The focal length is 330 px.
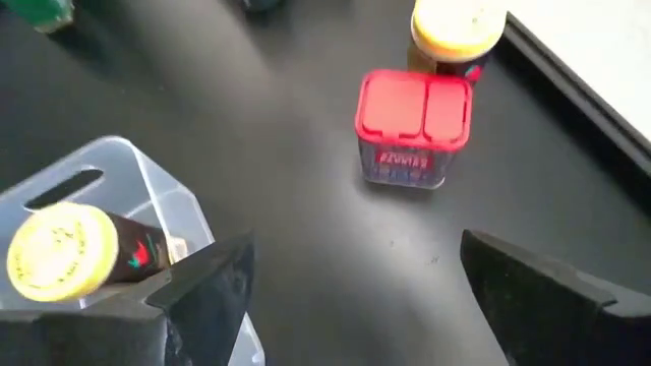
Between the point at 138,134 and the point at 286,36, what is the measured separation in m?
0.173

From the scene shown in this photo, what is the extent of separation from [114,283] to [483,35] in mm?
240

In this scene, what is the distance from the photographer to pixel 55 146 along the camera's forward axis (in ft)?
1.065

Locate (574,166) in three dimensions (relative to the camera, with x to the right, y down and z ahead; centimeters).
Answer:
(18.9, -1.5, 25.3)

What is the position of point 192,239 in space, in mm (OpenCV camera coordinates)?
(-94, 37, 226)

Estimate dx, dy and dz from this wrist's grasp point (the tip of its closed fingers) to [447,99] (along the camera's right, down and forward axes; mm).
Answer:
(58, -69, 83)

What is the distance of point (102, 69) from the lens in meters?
0.348

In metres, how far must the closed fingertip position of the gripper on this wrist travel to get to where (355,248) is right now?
0.151

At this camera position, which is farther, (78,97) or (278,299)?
(78,97)

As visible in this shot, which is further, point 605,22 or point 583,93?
point 605,22

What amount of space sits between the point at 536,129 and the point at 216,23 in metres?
0.324

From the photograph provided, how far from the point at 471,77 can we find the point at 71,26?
17.14 inches

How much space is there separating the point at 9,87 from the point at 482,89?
0.488 metres

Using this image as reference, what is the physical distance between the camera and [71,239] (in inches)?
6.42

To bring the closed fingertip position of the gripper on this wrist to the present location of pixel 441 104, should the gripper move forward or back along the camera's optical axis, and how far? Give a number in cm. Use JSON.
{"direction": "forward", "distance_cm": 8.3}

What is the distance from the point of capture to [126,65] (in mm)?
345

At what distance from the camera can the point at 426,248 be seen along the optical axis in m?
0.249

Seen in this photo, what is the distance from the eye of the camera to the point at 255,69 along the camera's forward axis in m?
0.321

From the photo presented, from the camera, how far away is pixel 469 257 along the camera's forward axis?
0.102 metres

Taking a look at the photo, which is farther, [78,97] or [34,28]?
[34,28]

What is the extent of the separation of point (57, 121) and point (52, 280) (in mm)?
254

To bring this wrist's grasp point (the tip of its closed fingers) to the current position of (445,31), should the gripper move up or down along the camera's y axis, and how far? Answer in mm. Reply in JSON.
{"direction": "up", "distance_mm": 102}

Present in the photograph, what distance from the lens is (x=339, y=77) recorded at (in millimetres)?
306

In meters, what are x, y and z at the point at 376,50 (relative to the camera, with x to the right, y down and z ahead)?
(0.045, -0.127, 0.310)

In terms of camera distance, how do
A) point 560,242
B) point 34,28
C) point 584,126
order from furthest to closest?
point 34,28 → point 584,126 → point 560,242

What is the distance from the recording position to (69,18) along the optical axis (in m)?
0.368

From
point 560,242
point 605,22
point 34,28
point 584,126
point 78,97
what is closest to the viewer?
point 560,242
